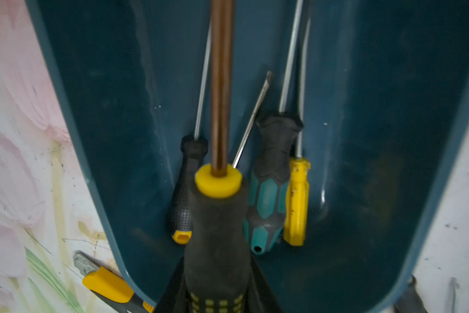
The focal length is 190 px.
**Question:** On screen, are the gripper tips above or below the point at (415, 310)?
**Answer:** Above

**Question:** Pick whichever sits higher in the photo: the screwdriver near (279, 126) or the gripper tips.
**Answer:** The screwdriver near (279, 126)

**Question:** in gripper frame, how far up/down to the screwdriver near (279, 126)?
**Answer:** Up: 5.5 cm

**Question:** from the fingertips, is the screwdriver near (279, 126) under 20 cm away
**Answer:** Yes

